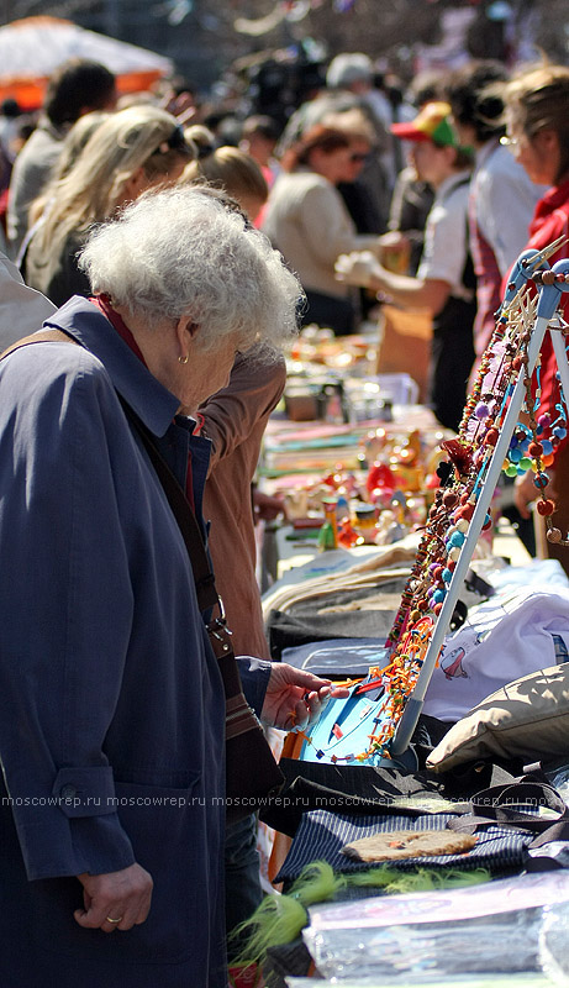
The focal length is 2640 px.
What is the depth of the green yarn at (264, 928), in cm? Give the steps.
Opposite edges: (293, 897), (232, 964)
Real span: about 10.6 cm
Span in pixels = sqrt((293 - 232)^2 + (964 - 897)^2) = 91 px
Distance from the camera = focal length * real span / span in pixels = 2640 * 10.6 / 91 = 307.5 cm
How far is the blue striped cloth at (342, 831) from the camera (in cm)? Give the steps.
Opposite edges: (289, 849), (532, 834)
Real span: about 29.4 cm
Span in pixels = sqrt((532 - 289)^2 + (849 - 834)^2) = 243 px
Distance from the camera = focal length * real span / span in pixels = 2640 * 29.4 / 243 = 319.4 cm
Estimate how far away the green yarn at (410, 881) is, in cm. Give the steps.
Opposite edges: (346, 879), (489, 879)
Real span: about 16.8 cm
Span in pixels = 489 - 346 = 143 px
Distance from the camera = focal length * real span / span in pixels = 2640 * 16.8 / 143 = 310.2 cm
